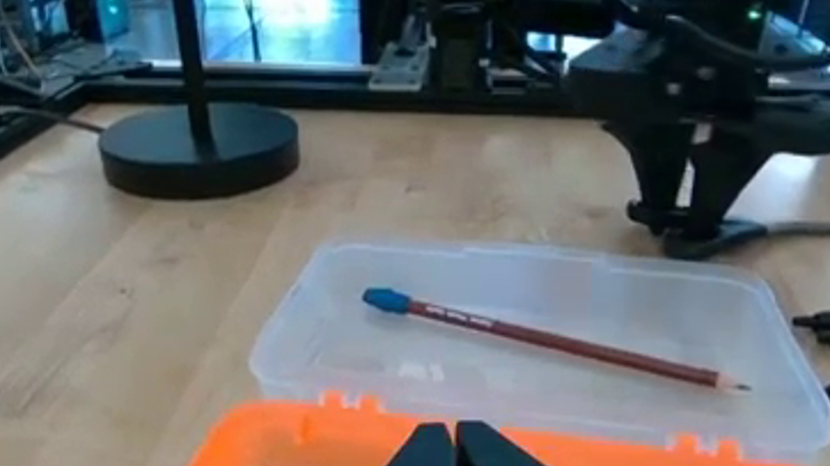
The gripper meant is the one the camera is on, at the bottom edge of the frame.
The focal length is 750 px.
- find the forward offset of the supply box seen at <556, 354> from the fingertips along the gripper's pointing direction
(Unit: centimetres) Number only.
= 23.1
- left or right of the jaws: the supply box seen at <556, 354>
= right
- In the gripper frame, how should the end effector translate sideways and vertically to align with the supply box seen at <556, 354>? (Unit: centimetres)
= 7.4 right, 8.3 down
